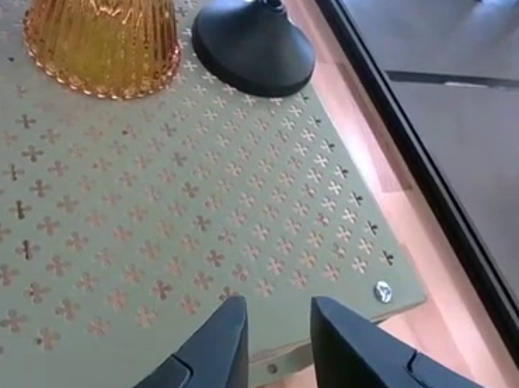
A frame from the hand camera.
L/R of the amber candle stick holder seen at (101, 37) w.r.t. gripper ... left
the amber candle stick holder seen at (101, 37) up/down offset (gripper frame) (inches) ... up: 3
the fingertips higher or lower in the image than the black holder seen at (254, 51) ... lower
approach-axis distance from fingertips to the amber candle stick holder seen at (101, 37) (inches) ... 4
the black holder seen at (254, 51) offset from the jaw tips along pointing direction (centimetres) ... 15
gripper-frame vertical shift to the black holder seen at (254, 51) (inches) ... up: 3
